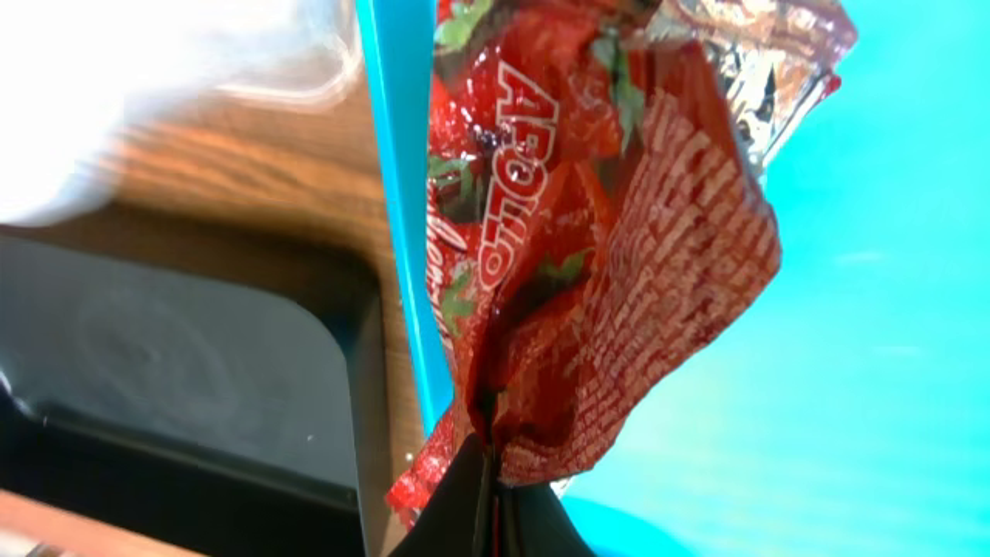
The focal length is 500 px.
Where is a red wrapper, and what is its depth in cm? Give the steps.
Position in the image: (604, 246)
Edge pixels: (428, 252), (763, 286)
Apparent size = √((763 - 428)² + (286 - 252)²) = 337 px
Actual size ≈ 5.5 cm
Depth = focal length × actual size / apparent size = 500 × 5.5 / 337 = 8.2 cm
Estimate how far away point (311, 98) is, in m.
0.161
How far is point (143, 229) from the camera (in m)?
0.192
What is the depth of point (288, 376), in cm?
23.5
